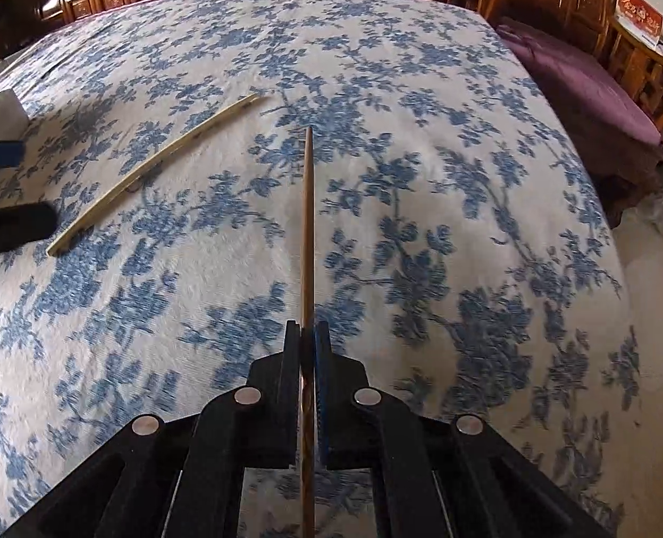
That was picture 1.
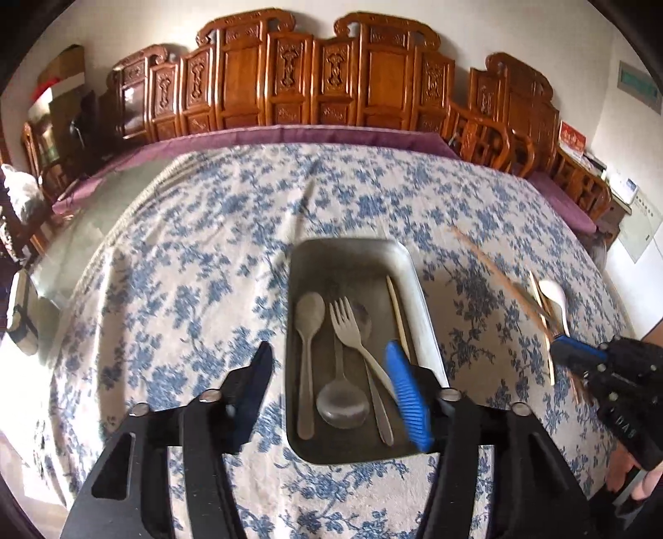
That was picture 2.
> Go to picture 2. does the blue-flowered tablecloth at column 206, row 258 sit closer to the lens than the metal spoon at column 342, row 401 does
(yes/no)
No
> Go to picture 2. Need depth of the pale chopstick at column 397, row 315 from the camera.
264 mm
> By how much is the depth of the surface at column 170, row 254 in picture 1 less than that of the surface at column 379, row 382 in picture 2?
61 mm
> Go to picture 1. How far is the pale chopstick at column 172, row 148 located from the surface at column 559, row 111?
788 mm
